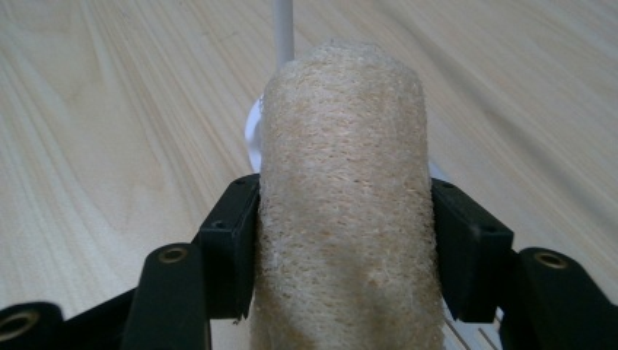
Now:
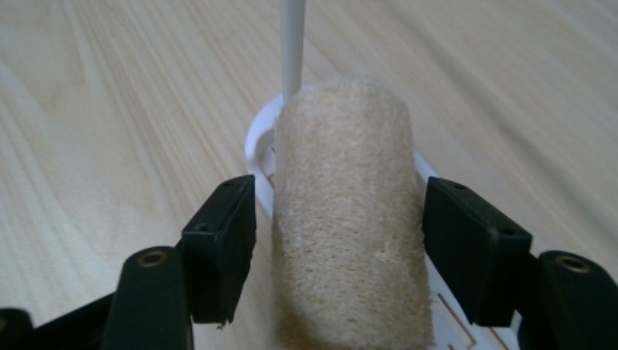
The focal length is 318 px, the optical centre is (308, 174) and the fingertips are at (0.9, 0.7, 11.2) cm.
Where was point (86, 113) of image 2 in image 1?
[103, 106]
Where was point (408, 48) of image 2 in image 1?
[397, 41]
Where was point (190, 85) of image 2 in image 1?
[195, 79]
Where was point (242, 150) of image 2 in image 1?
[243, 135]
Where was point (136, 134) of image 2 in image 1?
[147, 124]
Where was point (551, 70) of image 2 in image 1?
[535, 58]
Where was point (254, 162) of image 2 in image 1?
[253, 144]
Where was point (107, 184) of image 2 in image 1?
[122, 168]
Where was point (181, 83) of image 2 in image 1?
[187, 78]
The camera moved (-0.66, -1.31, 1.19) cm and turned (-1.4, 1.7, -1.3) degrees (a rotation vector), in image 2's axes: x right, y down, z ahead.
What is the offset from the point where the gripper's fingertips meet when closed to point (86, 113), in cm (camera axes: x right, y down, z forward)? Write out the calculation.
Match in image 1: (103, 106)
Lens distortion: small
Without the rotation = (103, 106) rotated by (1.4, -1.7, 1.3) degrees = (90, 92)
Shift in y = 92 − 113 = -21 px
Pixels from centre = 92 − 174 = -82 px
Depth = (focal length × move down − pixels from centre × move ahead) / shift = (318 × (-1.31) − (-82) × 1.19) / (-21) = (-416.58 − (-97.58)) / (-21) = -319 / (-21) = 15.2 cm
Right of the camera = (x − centre x) × depth / focal length = (86 − 308) × 15.2 / 318 = -10.6 cm
Down from the camera = (y − centre y) × depth / focal length = (113 − 174) × 15.2 / 318 = -2.9 cm
From the fingertips = (right, down, depth) − fingertips = (-10.6, -2.9, 15.2) − (0.9, 0.7, 11.2) = (-11.5, -3.6, 4.0) cm
Is that point where the fingertips would close? no
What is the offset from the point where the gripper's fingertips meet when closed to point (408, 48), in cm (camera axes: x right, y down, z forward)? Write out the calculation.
Match in image 1: (397, 41)
Lens distortion: small
Without the rotation = (397, 41) rotated by (1.4, -1.7, 1.3) degrees = (391, 35)
Shift in x = 391 − 408 = -17 px
Pixels from centre = 391 − 308 = 83 px
Depth = (focal length × move right − pixels from centre × move ahead) / shift = (318 × (-0.66) − 83 × 1.19) / (-17) = (-209.88 − 98.77) / (-17) = -308.65 / (-17) = 18.2 cm
Right of the camera = (x − centre x) × depth / focal length = (408 − 308) × 18.2 / 318 = 5.7 cm
Down from the camera = (y − centre y) × depth / focal length = (48 − 174) × 18.2 / 318 = -7.2 cm
From the fingertips = (right, down, depth) − fingertips = (5.7, -7.2, 18.2) − (0.9, 0.7, 11.2) = (4.8, -7.9, 7.0) cm
Is that point where the fingertips would close? no
